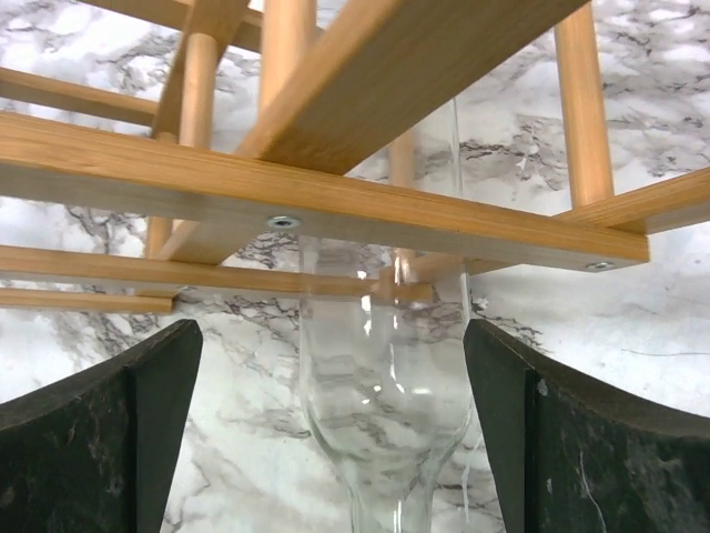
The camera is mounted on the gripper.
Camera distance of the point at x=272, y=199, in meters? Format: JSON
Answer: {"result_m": 0.094}
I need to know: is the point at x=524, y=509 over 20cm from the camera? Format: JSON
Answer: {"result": false}
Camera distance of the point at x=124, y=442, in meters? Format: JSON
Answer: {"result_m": 0.098}
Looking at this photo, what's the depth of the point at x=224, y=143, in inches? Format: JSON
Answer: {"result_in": 12.2}
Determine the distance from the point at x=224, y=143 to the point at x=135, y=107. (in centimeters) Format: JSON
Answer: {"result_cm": 5.5}
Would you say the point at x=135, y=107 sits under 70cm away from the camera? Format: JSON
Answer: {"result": true}
